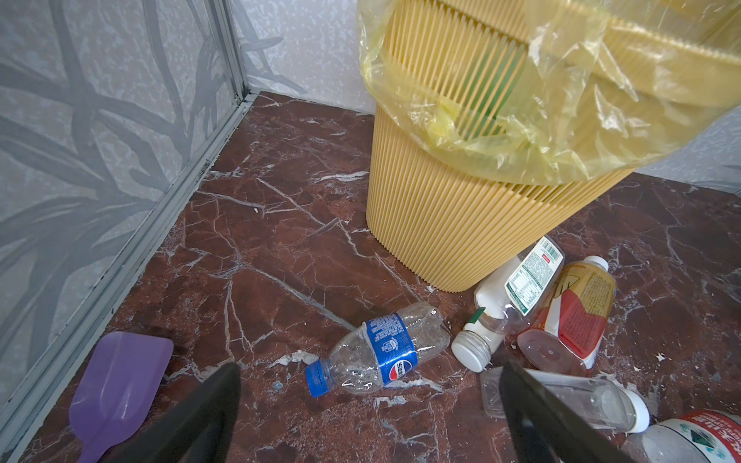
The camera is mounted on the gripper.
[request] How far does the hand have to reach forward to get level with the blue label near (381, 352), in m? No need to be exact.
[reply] 0.13m.
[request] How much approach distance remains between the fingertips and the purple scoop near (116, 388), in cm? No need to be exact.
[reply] 10cm.
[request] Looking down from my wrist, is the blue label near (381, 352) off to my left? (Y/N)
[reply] N.
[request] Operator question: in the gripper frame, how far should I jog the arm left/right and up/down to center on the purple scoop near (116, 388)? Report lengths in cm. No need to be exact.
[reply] Left by 24cm and down by 15cm.
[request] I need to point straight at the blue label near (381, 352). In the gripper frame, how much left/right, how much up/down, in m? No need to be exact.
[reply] Right by 0.01m and down by 0.14m.
